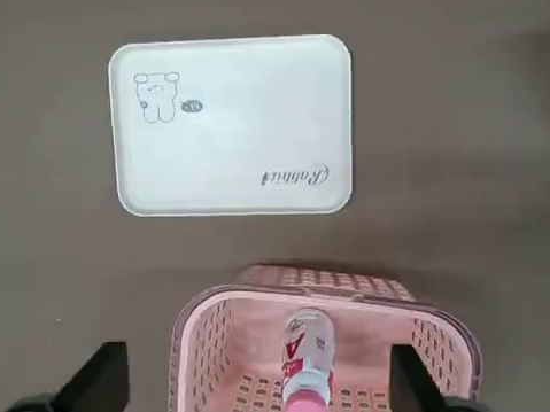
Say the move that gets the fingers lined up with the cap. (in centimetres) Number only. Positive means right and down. 2.2, 16.6
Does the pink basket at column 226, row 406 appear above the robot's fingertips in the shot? no
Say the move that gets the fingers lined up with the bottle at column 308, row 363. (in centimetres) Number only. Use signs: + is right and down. 2.6, 14.5
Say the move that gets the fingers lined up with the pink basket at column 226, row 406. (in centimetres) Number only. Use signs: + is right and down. -6.9, 24.1
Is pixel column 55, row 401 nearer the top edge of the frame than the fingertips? no
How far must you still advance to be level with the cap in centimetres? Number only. 22.8
